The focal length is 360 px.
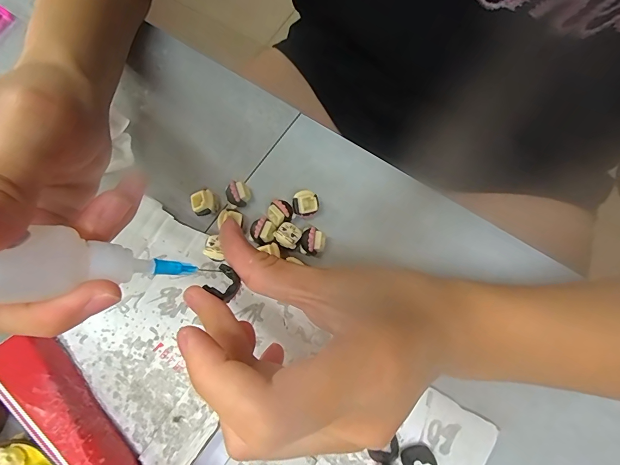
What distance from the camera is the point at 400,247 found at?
0.773ft

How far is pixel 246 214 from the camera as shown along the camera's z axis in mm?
232

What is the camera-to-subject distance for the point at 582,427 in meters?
0.203

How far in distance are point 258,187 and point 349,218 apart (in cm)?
6.3

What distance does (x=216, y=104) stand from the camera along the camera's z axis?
0.823ft

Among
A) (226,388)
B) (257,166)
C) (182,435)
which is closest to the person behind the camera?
(226,388)

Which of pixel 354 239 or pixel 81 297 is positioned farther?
pixel 354 239

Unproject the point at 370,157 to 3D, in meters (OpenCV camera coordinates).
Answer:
(0.039, -0.050, 0.247)

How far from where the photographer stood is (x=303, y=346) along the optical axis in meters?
0.205

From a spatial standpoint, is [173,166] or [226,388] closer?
[226,388]

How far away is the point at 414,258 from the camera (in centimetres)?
23.3

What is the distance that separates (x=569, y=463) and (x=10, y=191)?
0.897 ft

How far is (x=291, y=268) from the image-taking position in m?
0.157

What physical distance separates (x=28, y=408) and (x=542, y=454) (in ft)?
0.848

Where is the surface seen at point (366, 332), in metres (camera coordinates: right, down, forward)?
(0.018, 0.032, 0.120)

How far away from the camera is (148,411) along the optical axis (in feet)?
0.620

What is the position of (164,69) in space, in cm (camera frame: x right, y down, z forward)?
(-10.7, -11.9, 25.7)

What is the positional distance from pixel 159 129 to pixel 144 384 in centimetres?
16.3

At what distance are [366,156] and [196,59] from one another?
144mm

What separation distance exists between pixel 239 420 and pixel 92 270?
0.225 feet

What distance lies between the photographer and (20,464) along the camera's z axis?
17.3 centimetres

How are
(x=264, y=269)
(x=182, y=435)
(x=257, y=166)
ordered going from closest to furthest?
(x=264, y=269), (x=182, y=435), (x=257, y=166)
